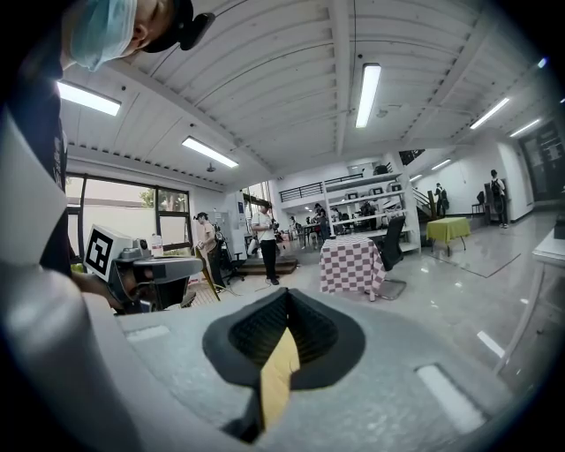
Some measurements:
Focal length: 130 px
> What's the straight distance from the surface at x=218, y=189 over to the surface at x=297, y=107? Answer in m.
~3.621 m.
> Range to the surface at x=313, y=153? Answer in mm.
~3378 mm.
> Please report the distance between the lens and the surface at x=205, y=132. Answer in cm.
~192.9 cm.
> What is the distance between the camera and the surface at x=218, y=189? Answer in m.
~4.290 m.
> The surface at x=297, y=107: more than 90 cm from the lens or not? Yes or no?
Yes.
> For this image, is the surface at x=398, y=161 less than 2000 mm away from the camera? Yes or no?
No.
